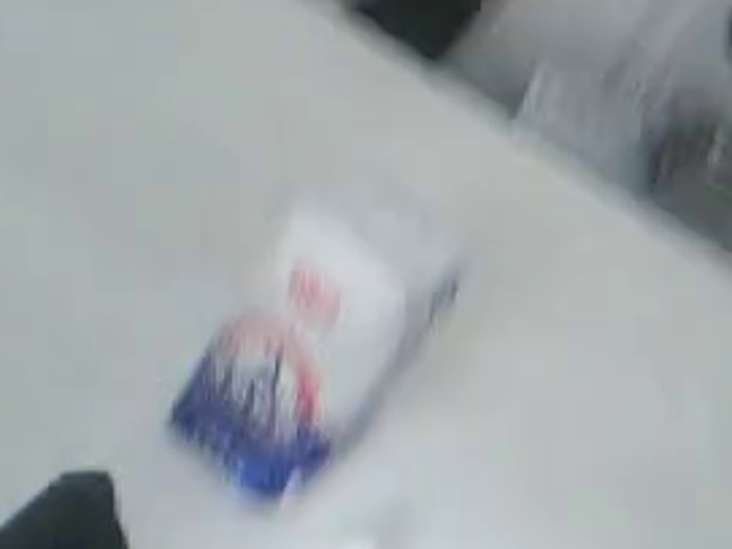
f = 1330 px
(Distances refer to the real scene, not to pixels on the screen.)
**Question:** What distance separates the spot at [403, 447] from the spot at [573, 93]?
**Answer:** approx. 1721 mm

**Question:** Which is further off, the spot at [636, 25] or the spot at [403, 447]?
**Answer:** the spot at [636, 25]

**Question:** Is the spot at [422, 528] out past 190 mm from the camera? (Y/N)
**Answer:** Y

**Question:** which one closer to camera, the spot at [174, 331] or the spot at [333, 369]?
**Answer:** the spot at [333, 369]

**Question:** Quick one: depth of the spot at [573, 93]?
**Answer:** approx. 2104 mm

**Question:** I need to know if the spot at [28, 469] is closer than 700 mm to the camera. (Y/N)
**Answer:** Y

